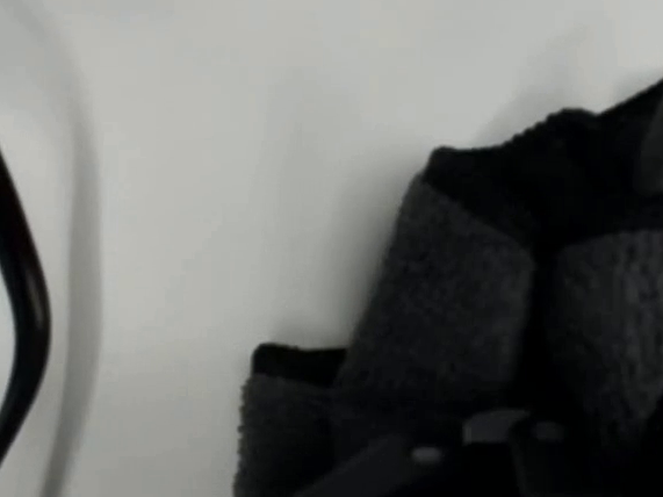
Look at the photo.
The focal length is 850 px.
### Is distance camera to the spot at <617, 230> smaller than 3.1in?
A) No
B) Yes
A

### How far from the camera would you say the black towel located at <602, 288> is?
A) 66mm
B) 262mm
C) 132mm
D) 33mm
C

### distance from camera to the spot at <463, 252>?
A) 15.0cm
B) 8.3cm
A

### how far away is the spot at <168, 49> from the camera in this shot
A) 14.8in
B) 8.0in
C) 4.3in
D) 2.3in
B

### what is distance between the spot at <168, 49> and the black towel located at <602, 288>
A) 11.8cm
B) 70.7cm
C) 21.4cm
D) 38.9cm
A

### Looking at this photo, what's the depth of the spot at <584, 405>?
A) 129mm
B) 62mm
A

